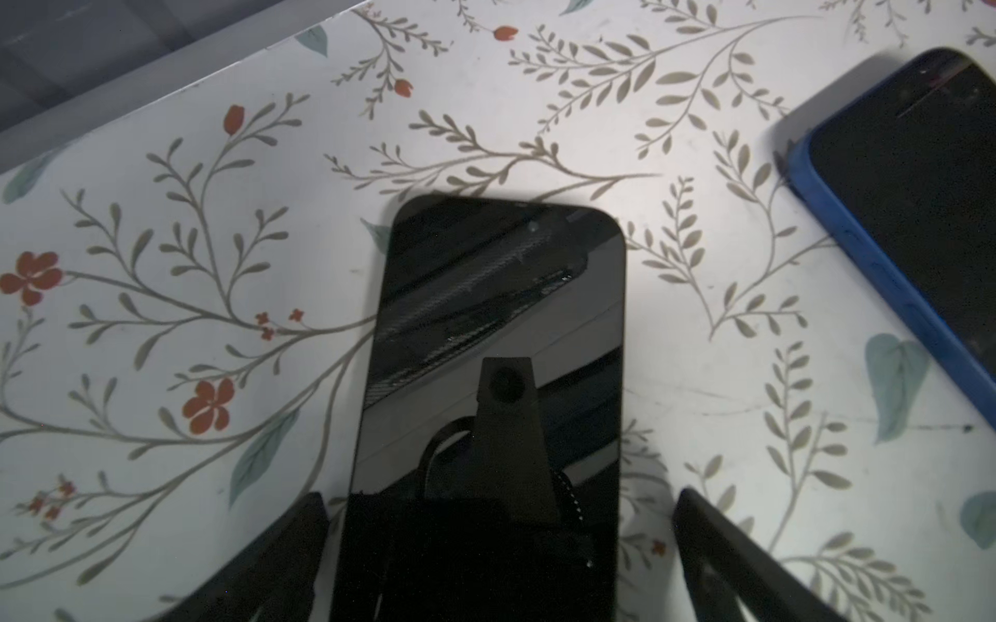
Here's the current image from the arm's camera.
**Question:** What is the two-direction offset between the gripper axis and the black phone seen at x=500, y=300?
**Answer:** right: 0.1 cm / up: 4.1 cm

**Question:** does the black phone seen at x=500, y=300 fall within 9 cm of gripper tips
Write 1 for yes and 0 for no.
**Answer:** 1

